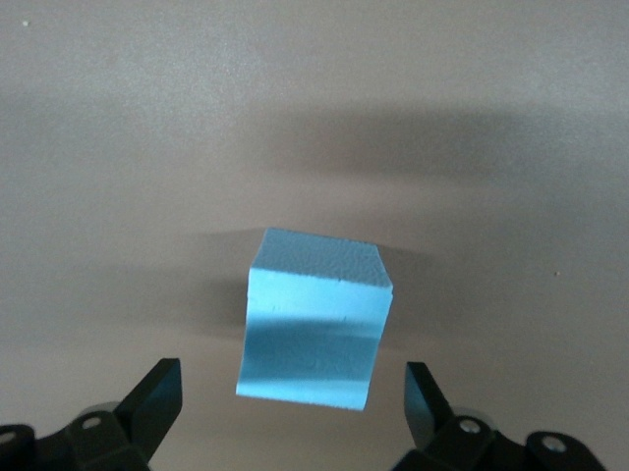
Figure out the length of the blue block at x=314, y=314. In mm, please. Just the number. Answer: 78
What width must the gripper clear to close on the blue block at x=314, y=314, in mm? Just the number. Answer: 54
